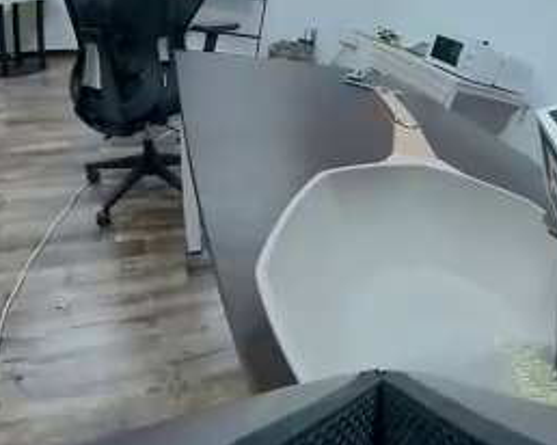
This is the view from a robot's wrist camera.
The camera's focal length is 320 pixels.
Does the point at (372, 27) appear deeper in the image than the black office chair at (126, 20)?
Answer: yes
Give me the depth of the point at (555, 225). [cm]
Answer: about 15.7 centimeters
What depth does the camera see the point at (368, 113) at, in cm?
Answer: about 73.2 centimeters
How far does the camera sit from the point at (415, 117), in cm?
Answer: about 77.9 centimeters
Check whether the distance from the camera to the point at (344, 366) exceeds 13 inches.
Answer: no
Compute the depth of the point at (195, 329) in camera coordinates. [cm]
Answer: about 113.7 centimeters
